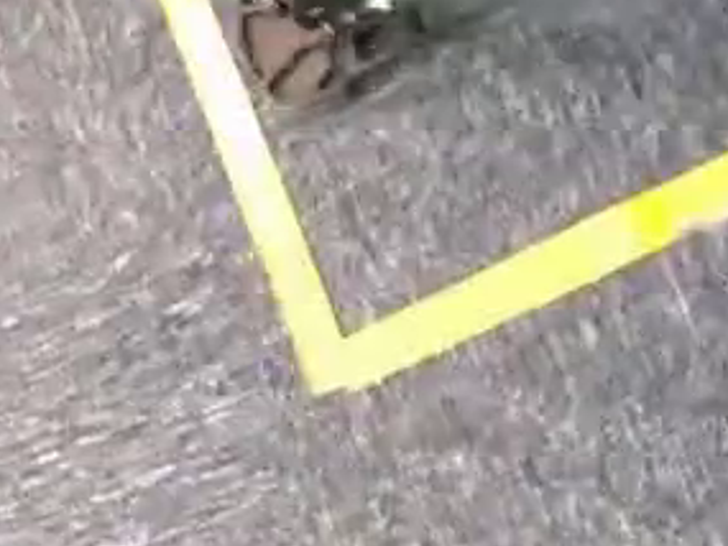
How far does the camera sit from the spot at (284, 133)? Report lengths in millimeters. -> 531
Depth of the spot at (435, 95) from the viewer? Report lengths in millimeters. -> 499
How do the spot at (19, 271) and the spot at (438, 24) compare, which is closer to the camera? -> spot at (438, 24)
